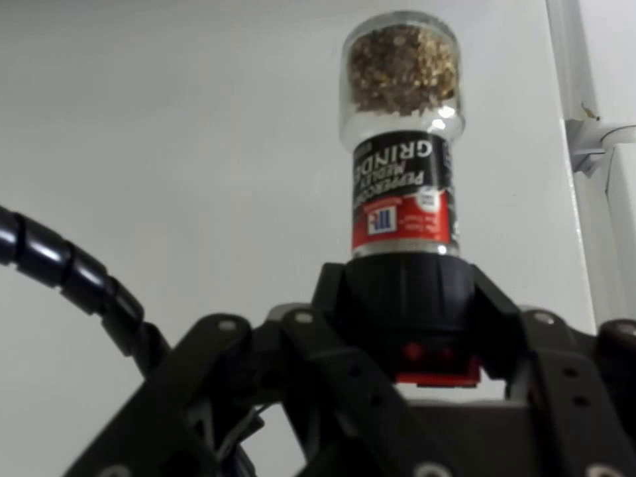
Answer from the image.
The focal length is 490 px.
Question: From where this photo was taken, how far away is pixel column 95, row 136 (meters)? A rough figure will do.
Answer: 0.34 meters

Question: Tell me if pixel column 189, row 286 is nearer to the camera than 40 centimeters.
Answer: yes

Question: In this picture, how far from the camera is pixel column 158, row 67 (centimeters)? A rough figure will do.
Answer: 34 centimeters

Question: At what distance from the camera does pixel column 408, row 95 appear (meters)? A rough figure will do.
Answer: 0.15 meters

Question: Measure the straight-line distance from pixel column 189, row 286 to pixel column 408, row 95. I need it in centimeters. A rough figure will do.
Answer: 22 centimeters

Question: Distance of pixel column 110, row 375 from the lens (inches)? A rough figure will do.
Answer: 13 inches

